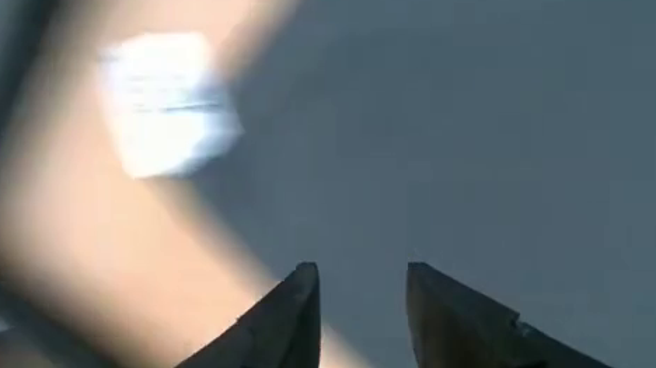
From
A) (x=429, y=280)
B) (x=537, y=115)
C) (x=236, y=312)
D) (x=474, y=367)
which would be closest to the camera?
(x=474, y=367)

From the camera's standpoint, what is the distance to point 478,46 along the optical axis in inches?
6.08

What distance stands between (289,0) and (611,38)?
10.7 cm

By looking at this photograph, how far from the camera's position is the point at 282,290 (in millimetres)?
86

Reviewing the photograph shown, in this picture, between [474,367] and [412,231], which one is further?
[412,231]

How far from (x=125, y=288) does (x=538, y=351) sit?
0.590 feet

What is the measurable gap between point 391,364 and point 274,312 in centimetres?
11.8

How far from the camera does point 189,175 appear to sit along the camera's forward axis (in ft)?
0.60

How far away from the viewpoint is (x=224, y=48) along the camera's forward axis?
6.74 inches

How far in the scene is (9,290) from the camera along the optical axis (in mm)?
190

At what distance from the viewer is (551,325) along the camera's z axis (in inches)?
6.39

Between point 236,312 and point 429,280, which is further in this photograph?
point 236,312

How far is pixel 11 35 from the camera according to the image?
0.17 meters

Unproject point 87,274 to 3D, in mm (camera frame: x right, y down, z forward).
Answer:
(-107, 41, 198)

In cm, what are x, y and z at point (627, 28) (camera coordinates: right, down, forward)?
(9.4, -4.9, 14.5)

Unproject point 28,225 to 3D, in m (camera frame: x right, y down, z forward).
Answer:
(-0.135, 0.019, 0.200)

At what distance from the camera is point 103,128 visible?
18.6 centimetres

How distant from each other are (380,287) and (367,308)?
0.01m

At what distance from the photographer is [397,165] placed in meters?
0.17

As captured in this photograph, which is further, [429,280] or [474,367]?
[429,280]

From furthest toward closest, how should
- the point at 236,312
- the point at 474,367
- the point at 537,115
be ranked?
1. the point at 236,312
2. the point at 537,115
3. the point at 474,367

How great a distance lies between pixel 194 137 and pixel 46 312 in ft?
0.34

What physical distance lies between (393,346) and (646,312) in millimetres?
90
